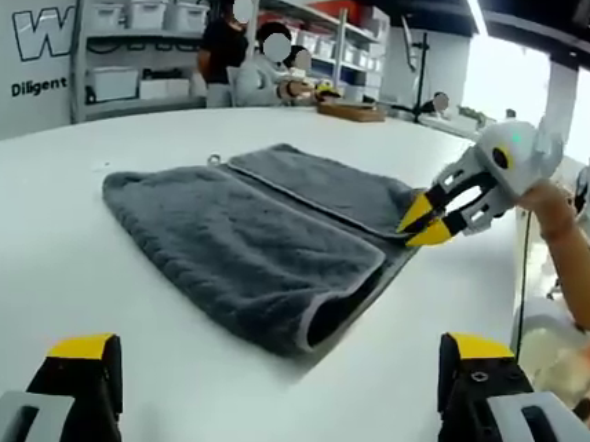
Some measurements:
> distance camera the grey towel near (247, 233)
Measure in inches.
10.6
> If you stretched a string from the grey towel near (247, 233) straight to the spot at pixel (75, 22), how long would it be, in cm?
271.8
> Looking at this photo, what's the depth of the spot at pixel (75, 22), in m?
1.481
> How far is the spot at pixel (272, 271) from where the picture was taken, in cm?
21.4
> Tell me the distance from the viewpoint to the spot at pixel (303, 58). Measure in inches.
79.5
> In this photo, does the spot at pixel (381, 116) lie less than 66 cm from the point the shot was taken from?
no
